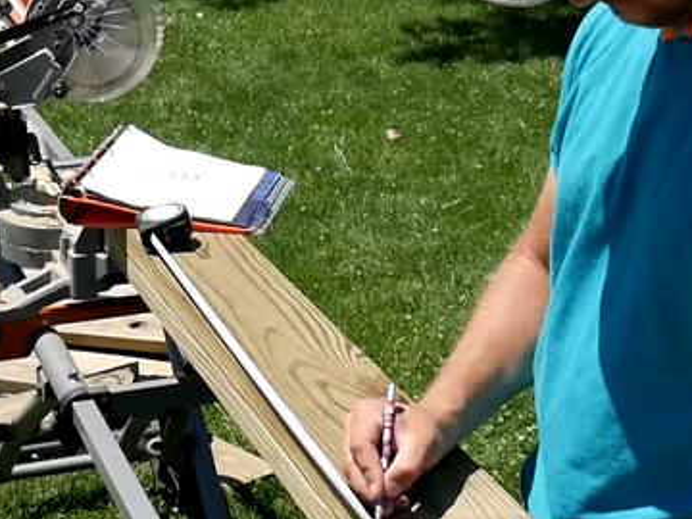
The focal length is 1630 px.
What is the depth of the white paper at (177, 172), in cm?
310.5
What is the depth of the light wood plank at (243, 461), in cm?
480.1
